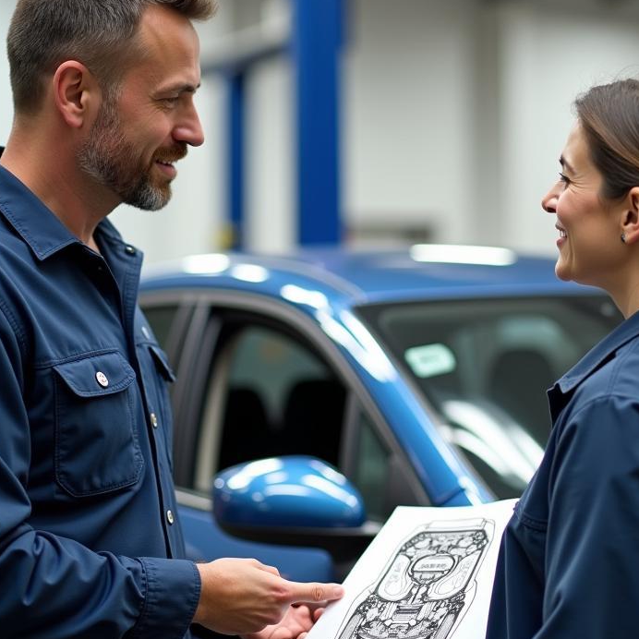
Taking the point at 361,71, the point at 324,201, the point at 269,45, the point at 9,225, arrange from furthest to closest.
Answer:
the point at 361,71
the point at 269,45
the point at 324,201
the point at 9,225

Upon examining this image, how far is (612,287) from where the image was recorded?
1.33m

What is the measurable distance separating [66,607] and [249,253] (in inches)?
72.1

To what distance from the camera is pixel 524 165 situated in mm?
13762

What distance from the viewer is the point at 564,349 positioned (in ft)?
8.85

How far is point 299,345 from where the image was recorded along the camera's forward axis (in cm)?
258

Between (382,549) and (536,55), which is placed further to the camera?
(536,55)

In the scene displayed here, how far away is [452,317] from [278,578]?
111 centimetres

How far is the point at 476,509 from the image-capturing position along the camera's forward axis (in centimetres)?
163

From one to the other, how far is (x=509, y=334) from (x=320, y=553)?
0.77 metres

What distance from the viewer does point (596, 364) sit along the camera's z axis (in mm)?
1255

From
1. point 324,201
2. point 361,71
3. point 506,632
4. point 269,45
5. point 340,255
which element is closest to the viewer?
point 506,632

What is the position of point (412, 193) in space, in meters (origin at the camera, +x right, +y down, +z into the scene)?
(1.07, -1.46, 13.58)

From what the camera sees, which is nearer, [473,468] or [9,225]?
[9,225]

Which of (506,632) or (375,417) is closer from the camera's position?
(506,632)

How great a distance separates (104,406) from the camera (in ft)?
4.95

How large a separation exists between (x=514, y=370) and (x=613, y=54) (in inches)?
517

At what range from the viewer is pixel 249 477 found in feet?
6.64

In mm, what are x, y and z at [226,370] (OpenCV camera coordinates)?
(-227, 125, 2895)

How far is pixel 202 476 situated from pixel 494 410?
775 mm

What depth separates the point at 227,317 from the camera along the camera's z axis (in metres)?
2.81

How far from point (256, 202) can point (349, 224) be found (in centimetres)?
115

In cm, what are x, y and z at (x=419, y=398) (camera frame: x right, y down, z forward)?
(19, 15, 222)
